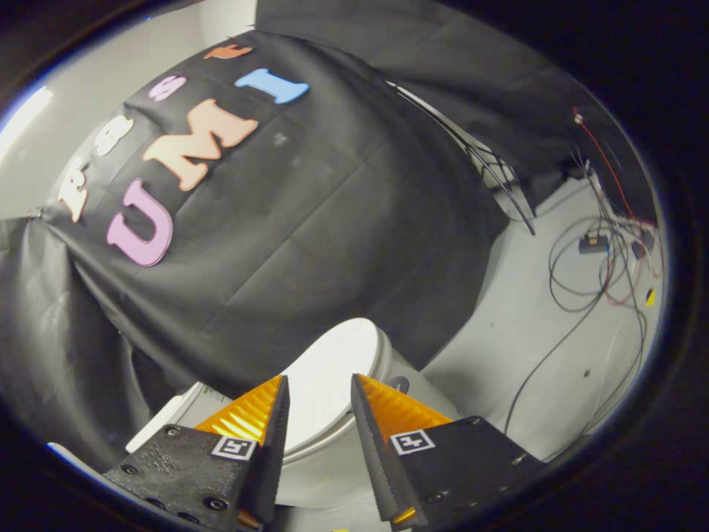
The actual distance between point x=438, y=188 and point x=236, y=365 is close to 0.942 meters.
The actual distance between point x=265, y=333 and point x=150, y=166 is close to 0.846 meters.
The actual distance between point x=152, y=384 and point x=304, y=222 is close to 0.776 meters.
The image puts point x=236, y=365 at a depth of 0.636 meters.
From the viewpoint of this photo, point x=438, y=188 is 0.730 meters away.
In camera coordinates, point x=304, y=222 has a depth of 0.641 meters.
